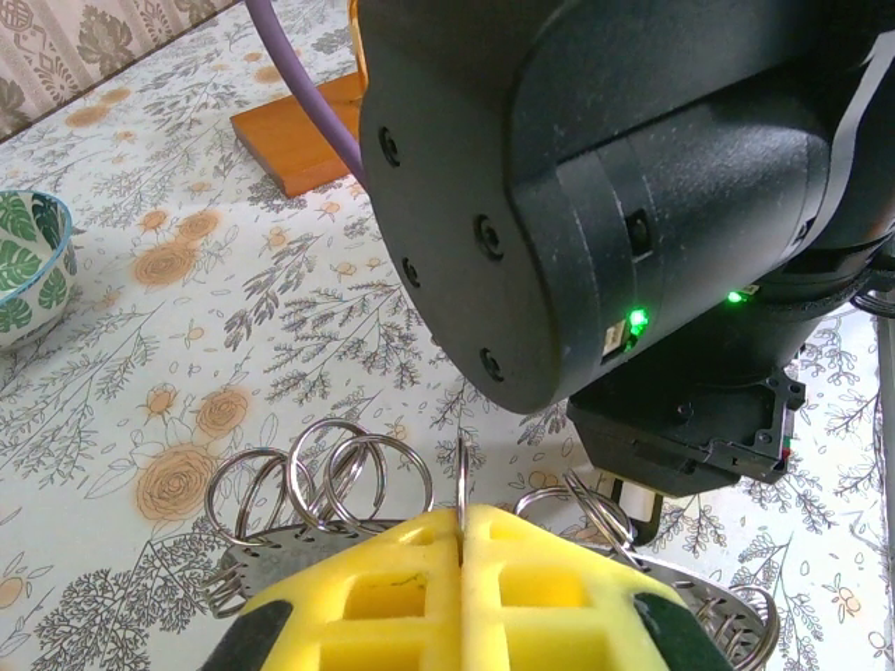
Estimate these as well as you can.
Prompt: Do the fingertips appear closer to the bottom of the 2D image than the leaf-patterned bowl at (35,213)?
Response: yes

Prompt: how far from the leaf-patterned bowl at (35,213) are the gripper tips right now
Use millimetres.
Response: 385 mm

